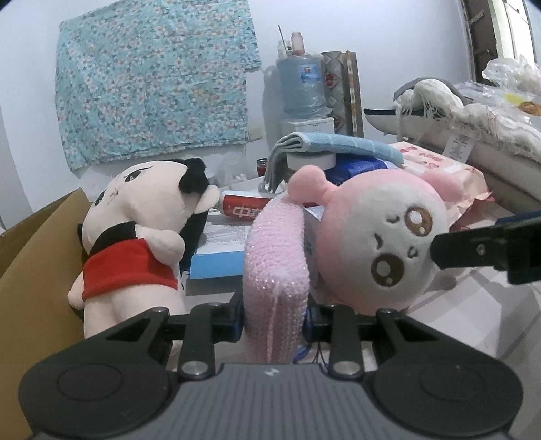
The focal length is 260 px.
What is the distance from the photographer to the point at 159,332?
0.076m

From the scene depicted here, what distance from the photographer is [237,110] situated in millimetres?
1581

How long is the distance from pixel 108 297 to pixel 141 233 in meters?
0.058

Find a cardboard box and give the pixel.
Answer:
[35, 259]

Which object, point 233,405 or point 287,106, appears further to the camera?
point 287,106

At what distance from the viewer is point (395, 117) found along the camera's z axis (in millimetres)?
466

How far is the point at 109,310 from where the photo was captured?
0.156 metres

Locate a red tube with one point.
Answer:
(245, 208)

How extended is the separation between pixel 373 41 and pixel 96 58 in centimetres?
197.4

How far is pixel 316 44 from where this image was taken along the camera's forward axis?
1.393 metres

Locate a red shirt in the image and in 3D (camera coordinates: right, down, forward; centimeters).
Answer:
[131,246], at (-10.6, 1.9, 17.3)

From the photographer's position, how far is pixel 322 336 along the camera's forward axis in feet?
0.306

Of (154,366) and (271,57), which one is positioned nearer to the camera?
(154,366)

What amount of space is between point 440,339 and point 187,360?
0.256ft

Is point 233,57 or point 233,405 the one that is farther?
point 233,57

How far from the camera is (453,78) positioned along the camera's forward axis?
5.392 ft

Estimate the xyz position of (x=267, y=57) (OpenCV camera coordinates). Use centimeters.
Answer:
(-2.5, -104.9, 140.9)

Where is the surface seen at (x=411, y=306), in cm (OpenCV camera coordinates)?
(11.2, 6.7, 17.3)

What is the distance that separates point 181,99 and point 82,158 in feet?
2.842

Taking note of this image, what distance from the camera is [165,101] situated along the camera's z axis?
4.817 feet
